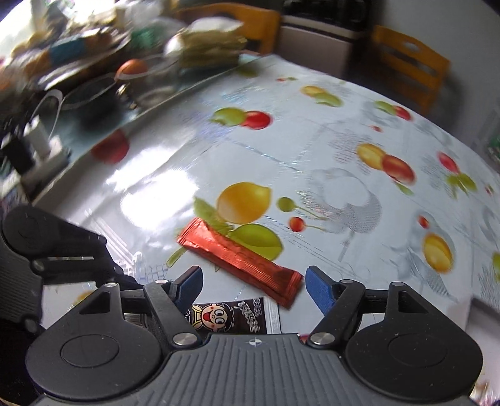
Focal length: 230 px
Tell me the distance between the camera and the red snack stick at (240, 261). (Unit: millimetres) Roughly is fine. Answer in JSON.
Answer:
{"estimate_mm": 211}
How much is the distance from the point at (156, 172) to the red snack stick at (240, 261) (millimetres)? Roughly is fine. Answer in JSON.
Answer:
{"estimate_mm": 157}
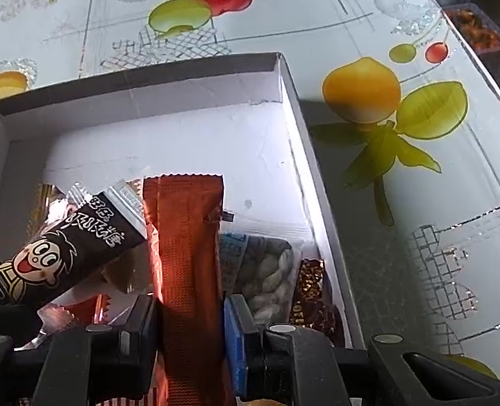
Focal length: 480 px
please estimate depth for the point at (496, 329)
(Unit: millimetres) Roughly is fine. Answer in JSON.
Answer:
{"estimate_mm": 210}
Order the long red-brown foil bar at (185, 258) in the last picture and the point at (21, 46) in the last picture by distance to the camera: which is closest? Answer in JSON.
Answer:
{"estimate": "long red-brown foil bar at (185, 258) in the last picture"}
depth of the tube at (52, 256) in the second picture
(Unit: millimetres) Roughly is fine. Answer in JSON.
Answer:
{"estimate_mm": 180}
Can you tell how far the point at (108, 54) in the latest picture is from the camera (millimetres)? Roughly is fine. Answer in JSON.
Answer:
{"estimate_mm": 360}
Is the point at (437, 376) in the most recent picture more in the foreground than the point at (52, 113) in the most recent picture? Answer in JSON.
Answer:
{"estimate": true}
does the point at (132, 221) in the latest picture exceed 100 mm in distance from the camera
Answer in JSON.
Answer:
{"estimate": true}
